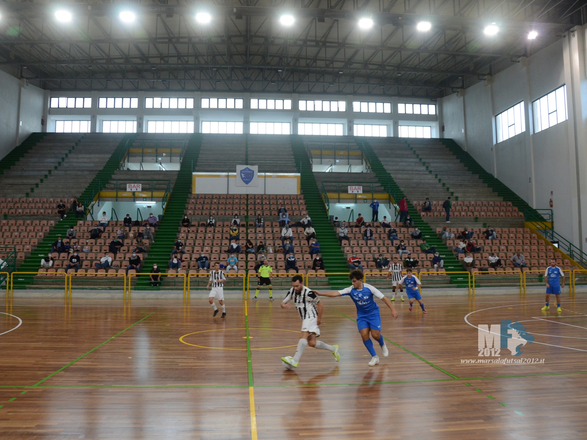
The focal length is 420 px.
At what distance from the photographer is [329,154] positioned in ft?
119

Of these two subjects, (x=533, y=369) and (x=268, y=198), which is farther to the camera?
(x=268, y=198)

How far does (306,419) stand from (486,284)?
19.7 metres

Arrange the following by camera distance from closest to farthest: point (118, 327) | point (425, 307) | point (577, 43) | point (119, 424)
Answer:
point (119, 424), point (118, 327), point (425, 307), point (577, 43)

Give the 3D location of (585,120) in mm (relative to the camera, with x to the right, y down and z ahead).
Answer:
(16724, -5707, 24280)

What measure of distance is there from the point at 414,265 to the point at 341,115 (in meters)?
23.3

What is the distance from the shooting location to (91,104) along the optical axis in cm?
4023

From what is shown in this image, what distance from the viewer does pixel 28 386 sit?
622cm

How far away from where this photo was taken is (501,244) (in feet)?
82.2

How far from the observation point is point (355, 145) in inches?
1483

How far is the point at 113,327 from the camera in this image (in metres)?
11.4

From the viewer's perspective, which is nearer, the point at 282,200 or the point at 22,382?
the point at 22,382

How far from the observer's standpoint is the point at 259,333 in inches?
429

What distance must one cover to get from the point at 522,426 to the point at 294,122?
37.9 metres

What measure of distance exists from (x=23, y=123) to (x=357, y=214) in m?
29.8

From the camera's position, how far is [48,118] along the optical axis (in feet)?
131

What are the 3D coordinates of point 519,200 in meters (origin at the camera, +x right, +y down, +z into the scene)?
(16.40, -1.39, 30.71)

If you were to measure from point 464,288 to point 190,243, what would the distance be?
1450 cm

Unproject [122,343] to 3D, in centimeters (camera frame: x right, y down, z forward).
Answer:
(-382, 277, 932)

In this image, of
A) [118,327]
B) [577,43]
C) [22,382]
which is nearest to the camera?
[22,382]

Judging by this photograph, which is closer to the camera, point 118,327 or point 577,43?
point 118,327

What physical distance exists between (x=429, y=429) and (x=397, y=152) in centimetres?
3496

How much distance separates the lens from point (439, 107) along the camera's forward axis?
4312 cm
